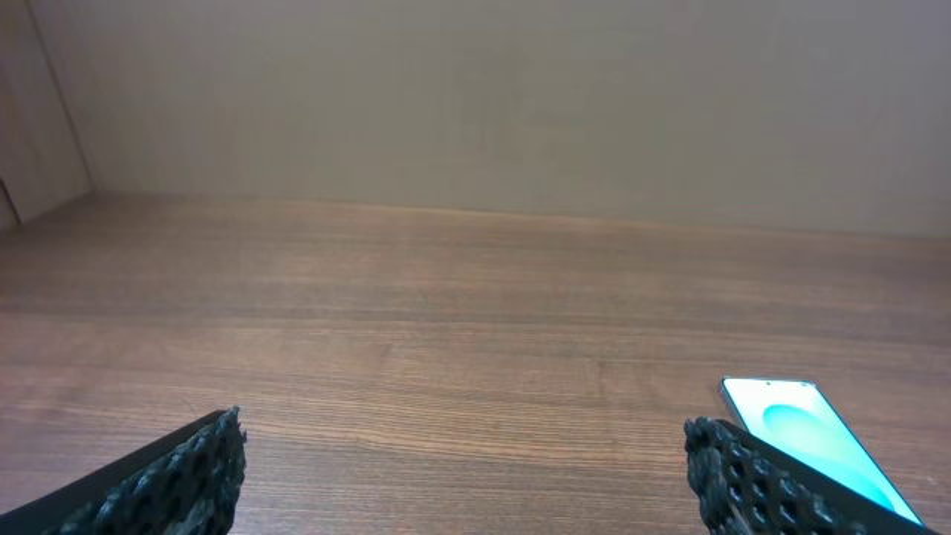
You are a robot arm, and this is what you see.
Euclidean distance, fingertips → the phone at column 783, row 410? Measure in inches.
12.8 inches

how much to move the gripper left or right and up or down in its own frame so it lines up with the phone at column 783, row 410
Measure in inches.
8.4 inches right, 6.3 inches down

